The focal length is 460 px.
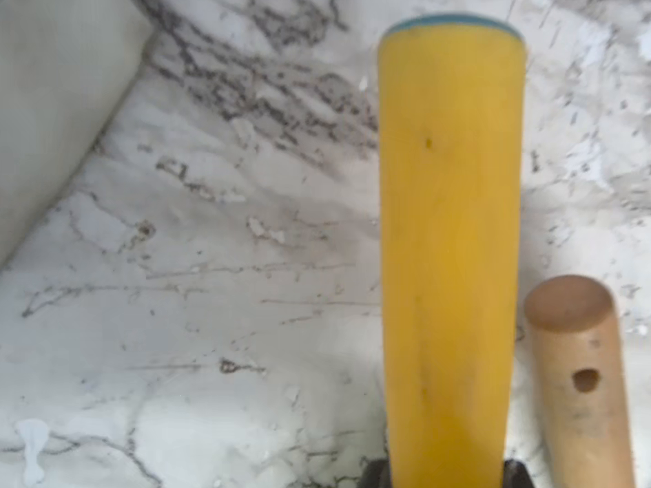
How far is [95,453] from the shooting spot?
5.47 inches

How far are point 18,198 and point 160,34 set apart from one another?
4.8cm

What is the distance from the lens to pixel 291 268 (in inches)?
5.20

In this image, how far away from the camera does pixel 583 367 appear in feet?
0.330

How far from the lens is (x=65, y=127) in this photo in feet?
0.407

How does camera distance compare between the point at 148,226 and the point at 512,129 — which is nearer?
the point at 512,129

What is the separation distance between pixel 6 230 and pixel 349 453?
10.1cm

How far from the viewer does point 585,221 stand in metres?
0.131

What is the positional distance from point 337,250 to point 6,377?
0.083 m

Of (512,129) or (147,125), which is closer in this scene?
(512,129)

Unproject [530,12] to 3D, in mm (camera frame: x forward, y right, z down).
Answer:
(122, 59, -63)

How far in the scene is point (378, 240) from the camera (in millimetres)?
131

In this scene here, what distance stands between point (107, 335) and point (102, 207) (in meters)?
0.030

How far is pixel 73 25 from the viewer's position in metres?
0.115

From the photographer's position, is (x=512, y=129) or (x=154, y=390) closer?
(x=512, y=129)

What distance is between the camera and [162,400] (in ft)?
0.450

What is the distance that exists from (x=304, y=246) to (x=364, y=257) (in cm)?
1.7

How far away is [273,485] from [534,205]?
10.7cm

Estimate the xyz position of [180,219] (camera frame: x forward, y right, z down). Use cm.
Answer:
(13.0, -3.4, -0.6)

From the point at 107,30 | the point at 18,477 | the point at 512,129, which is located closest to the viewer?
the point at 512,129

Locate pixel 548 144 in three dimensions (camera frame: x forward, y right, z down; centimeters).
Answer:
(12.7, 6.7, -2.8)

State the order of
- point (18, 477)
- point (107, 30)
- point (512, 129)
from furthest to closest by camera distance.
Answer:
point (18, 477), point (107, 30), point (512, 129)

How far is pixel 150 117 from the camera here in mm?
127
